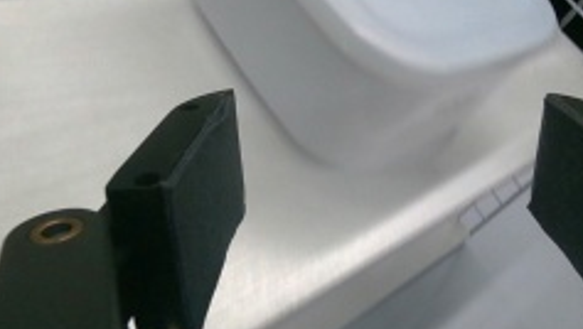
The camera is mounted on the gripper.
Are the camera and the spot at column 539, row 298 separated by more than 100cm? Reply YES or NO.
NO
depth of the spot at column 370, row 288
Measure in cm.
approx. 39.9cm
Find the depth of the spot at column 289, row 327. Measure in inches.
approx. 14.3in
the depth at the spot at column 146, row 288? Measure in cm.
approx. 8.0cm
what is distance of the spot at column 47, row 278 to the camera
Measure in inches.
approx. 2.6in
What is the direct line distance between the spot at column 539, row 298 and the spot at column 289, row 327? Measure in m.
approx. 0.254m
